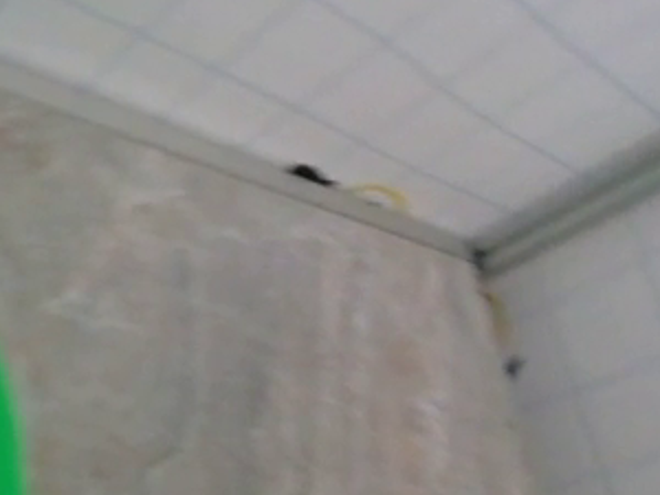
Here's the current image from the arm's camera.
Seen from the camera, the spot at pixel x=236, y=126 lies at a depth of 61 centimetres.
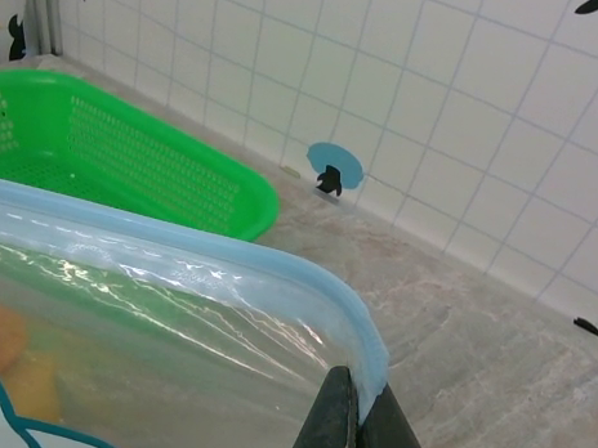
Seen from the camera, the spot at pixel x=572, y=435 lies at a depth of 46 centimetres.
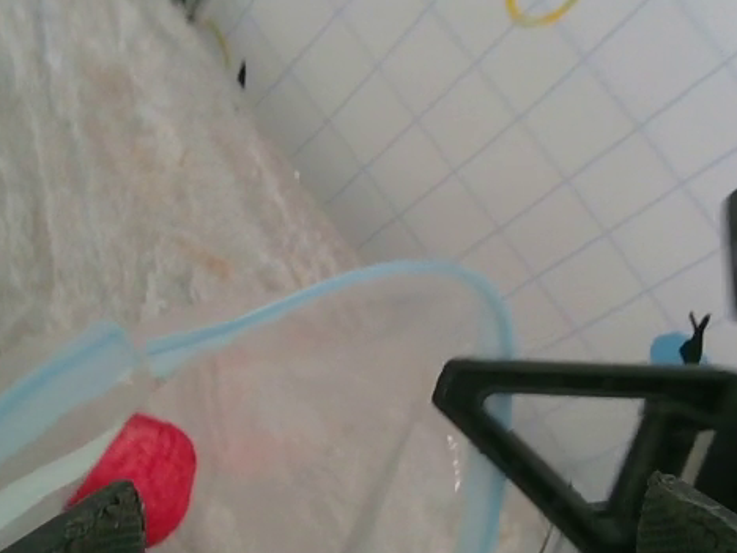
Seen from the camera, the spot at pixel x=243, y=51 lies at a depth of 75 centimetres.
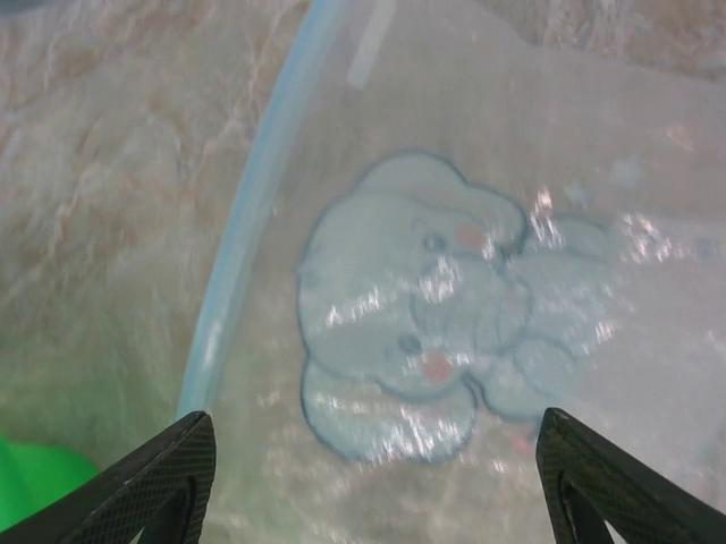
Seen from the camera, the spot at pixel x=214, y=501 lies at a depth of 23 centimetres.
